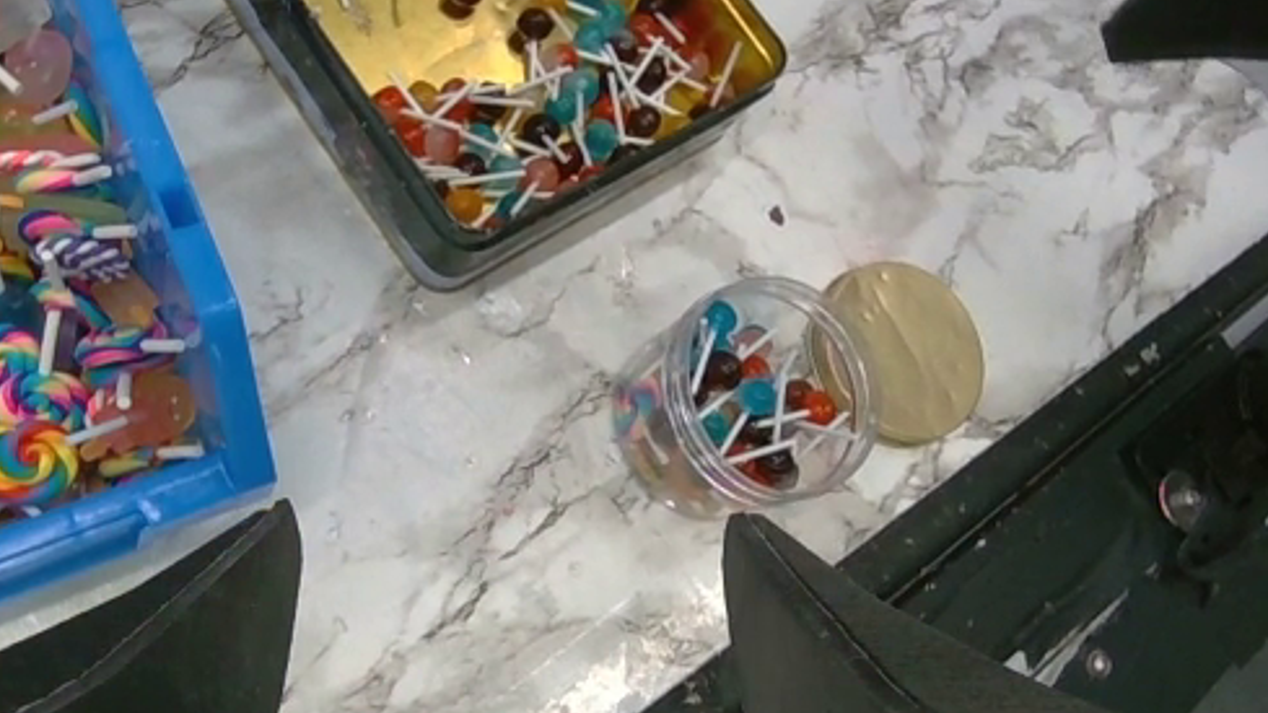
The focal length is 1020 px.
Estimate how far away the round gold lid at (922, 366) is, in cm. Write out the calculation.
Actual size ≈ 7.9 cm
Edge pixels: (881, 264), (948, 430)
Size in the image = √((948 − 881)² + (430 − 264)²) = 179 px
Distance from the camera = focal length × actual size / size in the image = 1020 × 7.9 / 179 = 45.0 cm
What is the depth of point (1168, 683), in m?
0.457
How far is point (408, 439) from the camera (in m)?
0.376
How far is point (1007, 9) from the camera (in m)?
0.542
